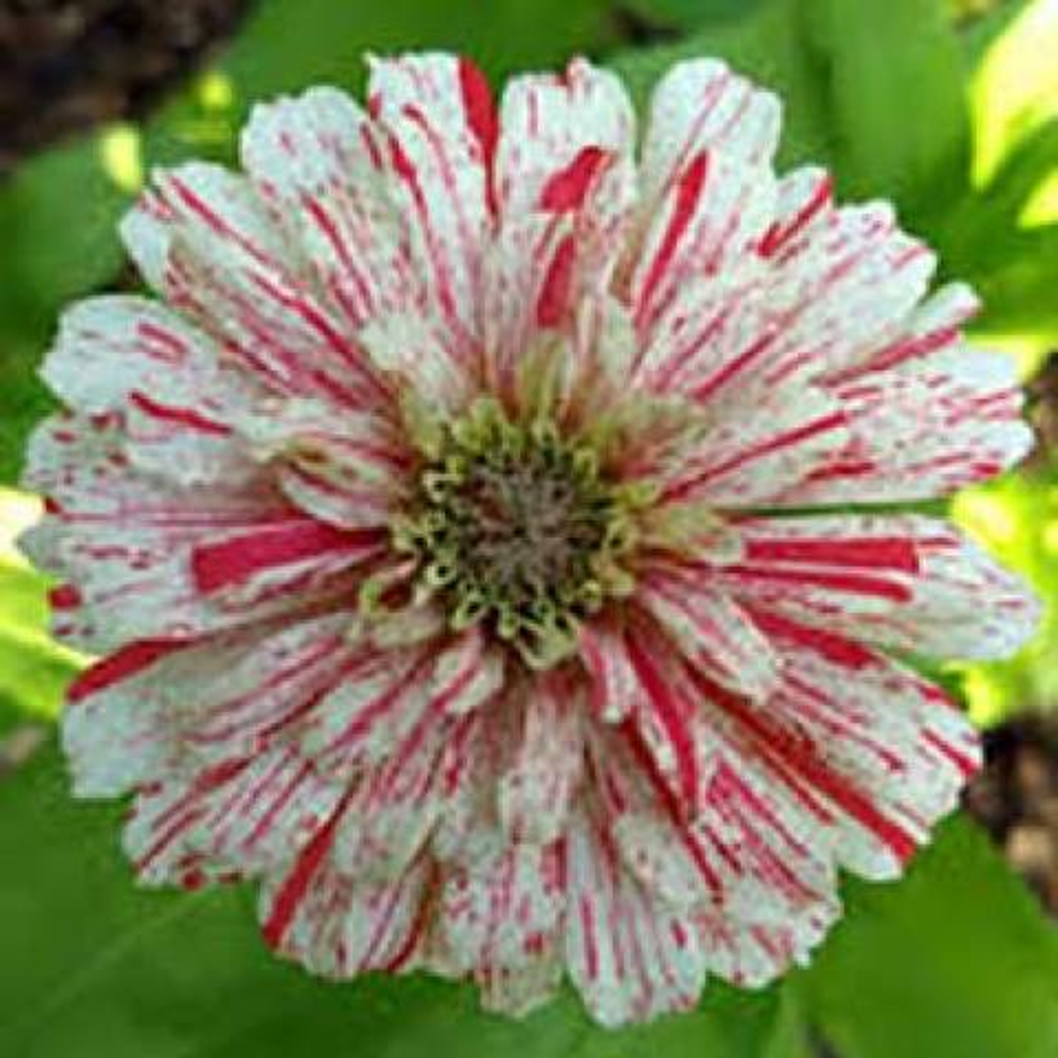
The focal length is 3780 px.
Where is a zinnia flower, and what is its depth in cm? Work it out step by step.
Pixel: (521, 530)
Edges: (62, 344), (970, 732)
Apparent size = sqrt((970 - 62)**2 + (732 - 344)**2) = 987 px
Actual size ~ 7.3 cm
Depth = focal length * actual size / apparent size = 3780 * 7.3 / 987 = 28.0 cm
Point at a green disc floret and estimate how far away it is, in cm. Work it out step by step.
Pixel: (519, 532)
Edges: (457, 419), (574, 649)
Apparent size = sqrt((574 - 457)**2 + (649 - 419)**2) = 258 px
Actual size ~ 1.9 cm
Depth = focal length * actual size / apparent size = 3780 * 1.9 / 258 = 27.8 cm
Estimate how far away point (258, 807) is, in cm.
27.7
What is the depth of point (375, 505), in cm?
27.6
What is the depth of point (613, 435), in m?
0.279
